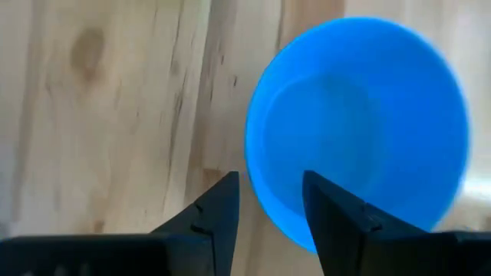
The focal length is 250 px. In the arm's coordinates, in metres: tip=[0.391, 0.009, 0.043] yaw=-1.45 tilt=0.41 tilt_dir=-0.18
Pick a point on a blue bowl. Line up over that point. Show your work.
Blue bowl: at (357, 118)
Spot straight below the gripper: (258, 171)
Error right in the image ≈ 0.067 m
Error up in the image ≈ 0.034 m
Image right, in the arm's axes = (cos(yaw), sin(yaw)) = (cos(-1.45), sin(-1.45)) = (0.121, -0.993)
Image up, in the arm's axes = (-sin(yaw), cos(yaw)) = (0.993, 0.121)
Move = error right × image right + error up × image up = 0.067 × (0.121, -0.993) + 0.034 × (0.993, 0.121) = (0.042, -0.062) m
Target = tip + move = (0.391, 0.009) + (0.042, -0.062) = (0.433, -0.053) m
Distance to move = √(0.042² + (-0.062)²) = 0.075 m
Already lined up (within 0.02 m)? 0.075 ≥ 0.02, so no
